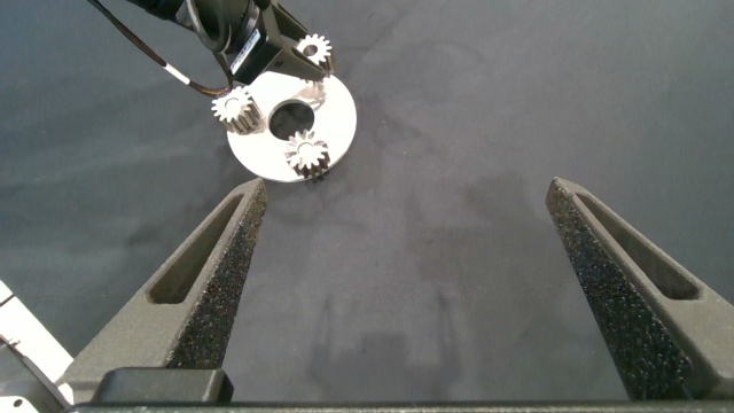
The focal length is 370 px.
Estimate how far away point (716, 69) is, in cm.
41.0
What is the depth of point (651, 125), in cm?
39.0
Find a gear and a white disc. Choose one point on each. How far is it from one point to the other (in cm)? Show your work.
Gear: at (237, 114), depth ~ 37.4 cm
White disc: at (279, 90), depth ~ 41.4 cm
Difference across the image ~ 4.9 cm
Depth difference = 41.4 - 37.4 = 4.0 cm
Total distance = sqrt(difference across the image**2 + depth difference**2) = sqrt(4.9**2 + 4.0**2) = 6.3 cm
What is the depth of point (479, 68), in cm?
42.0
